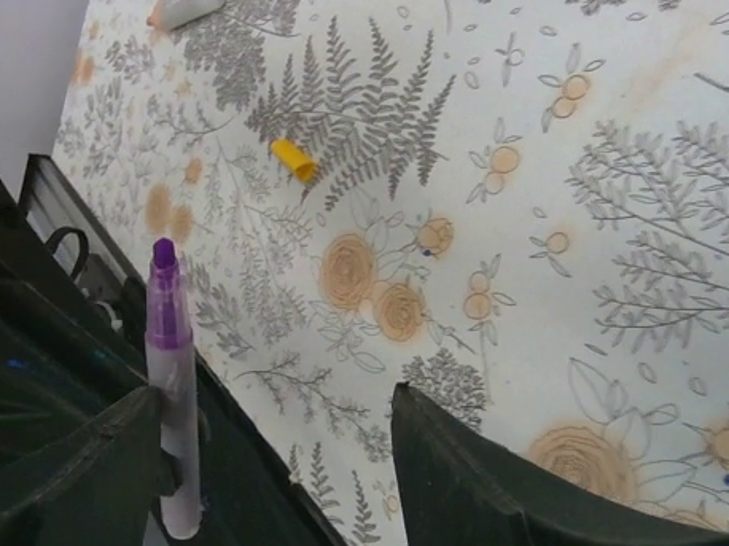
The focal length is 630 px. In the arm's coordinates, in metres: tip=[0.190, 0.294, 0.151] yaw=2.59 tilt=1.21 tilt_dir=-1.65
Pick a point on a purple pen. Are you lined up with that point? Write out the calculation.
Purple pen: pixel (171, 333)
Spot straight below the gripper: (558, 397)
Offset right in the image ~ -0.004 m
Offset up in the image ~ 0.015 m
Image right, in the arm's axes = (cos(yaw), sin(yaw)) = (cos(2.59), sin(2.59)) = (-0.852, 0.524)
Image up, in the arm's axes = (-sin(yaw), cos(yaw)) = (-0.524, -0.852)
Move = offset right * image right + offset up * image up = -0.004 * (-0.852, 0.524) + 0.015 * (-0.524, -0.852) = (-0.004, -0.015) m
Target = tip + move = (0.190, 0.294) + (-0.004, -0.015) = (0.186, 0.279) m
Length of the move = sqrt((-0.004)**2 + (-0.015)**2) = 0.016 m
Lined up (within 0.02 m)? 0.016 < 0.02, so yes
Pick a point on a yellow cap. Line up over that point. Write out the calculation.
Yellow cap: pixel (290, 155)
Spot straight below the gripper: (558, 397)
Offset right in the image ~ -0.140 m
Offset up in the image ~ 0.134 m
Image right, in the arm's axes = (cos(yaw), sin(yaw)) = (cos(2.59), sin(2.59)) = (-0.852, 0.524)
Image up, in the arm's axes = (-sin(yaw), cos(yaw)) = (-0.524, -0.852)
Move = offset right * image right + offset up * image up = -0.140 * (-0.852, 0.524) + 0.134 * (-0.524, -0.852) = (0.049, -0.188) m
Target = tip + move = (0.190, 0.294) + (0.049, -0.188) = (0.239, 0.106) m
Length of the move = sqrt(0.049**2 + (-0.188)**2) = 0.194 m
Lined up to begin with (within 0.02 m)? 0.194 >= 0.02, so no
